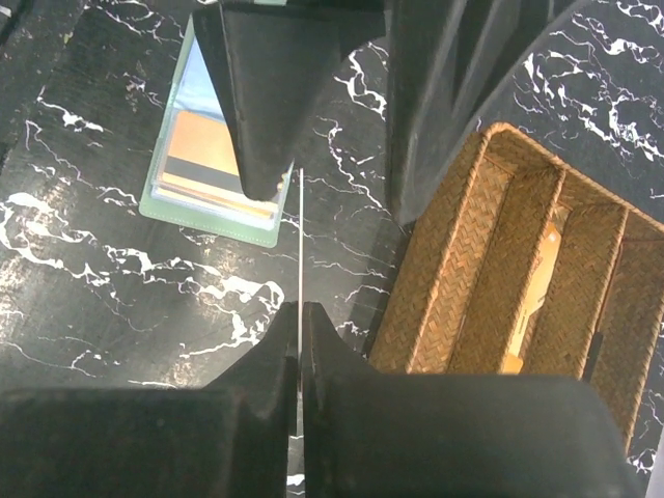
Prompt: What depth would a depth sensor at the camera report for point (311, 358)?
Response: Point (311, 358) sits about 0.093 m away.

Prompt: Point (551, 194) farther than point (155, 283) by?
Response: I'd say 0.074 m.

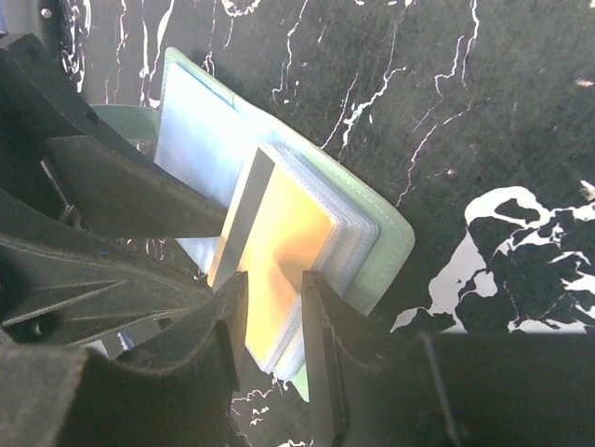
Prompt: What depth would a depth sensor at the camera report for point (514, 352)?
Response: Point (514, 352) sits about 0.034 m away.

